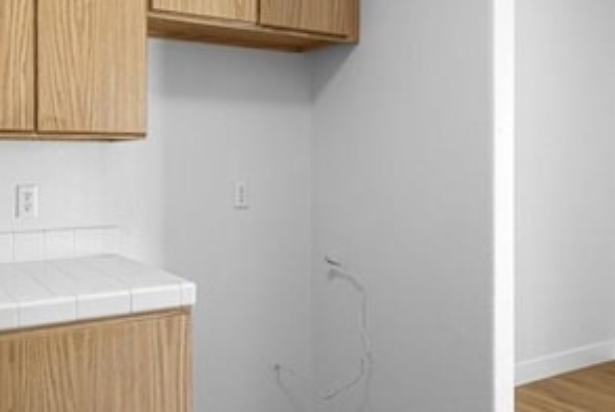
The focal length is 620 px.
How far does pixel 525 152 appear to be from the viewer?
3823mm

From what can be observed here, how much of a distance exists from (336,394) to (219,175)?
1075 mm

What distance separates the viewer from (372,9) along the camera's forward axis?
2.51m

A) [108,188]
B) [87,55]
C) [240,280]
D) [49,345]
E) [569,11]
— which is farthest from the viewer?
[569,11]

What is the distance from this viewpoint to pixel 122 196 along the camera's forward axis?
228cm

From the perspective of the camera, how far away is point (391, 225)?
247cm

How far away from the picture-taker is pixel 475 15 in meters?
2.12

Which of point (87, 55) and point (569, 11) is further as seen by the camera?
point (569, 11)

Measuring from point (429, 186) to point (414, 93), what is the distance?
1.12 feet

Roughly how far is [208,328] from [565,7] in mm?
2928

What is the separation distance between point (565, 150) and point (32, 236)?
322cm

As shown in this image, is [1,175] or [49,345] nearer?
[49,345]

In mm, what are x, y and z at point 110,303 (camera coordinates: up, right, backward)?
(-265, -535, -1598)

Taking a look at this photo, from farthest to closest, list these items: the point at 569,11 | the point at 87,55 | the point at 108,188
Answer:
the point at 569,11 → the point at 108,188 → the point at 87,55

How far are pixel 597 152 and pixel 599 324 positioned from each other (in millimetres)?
1076

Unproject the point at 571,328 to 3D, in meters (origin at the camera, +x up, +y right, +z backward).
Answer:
(-0.73, 1.53, -4.16)

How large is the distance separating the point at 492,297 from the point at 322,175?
0.95 meters

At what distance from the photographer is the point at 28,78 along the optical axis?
169 centimetres

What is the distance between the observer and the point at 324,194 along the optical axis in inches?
110

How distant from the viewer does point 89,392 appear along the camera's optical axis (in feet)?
5.08

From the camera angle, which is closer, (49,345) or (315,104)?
(49,345)

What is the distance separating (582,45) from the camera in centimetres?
414

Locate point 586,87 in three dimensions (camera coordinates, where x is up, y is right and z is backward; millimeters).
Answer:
(731, 1638, -4181)
